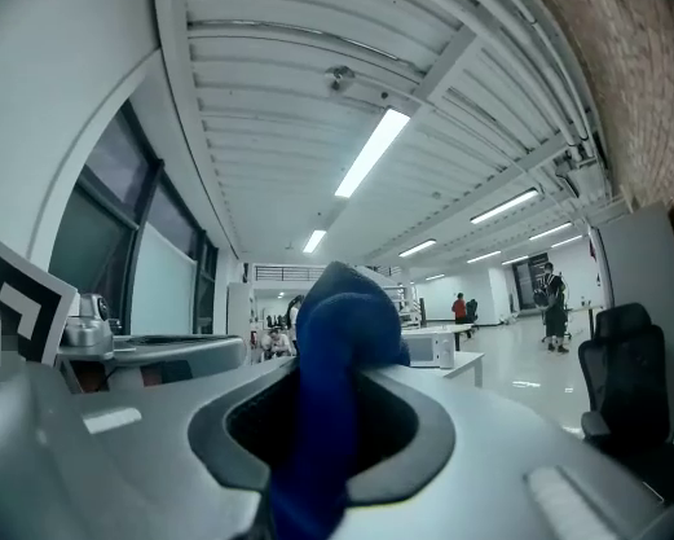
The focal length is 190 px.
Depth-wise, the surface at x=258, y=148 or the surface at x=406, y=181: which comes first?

surface at x=258, y=148

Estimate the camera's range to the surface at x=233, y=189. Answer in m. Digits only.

2.21

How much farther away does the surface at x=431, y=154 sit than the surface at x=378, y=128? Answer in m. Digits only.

0.68

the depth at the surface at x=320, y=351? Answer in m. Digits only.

0.09

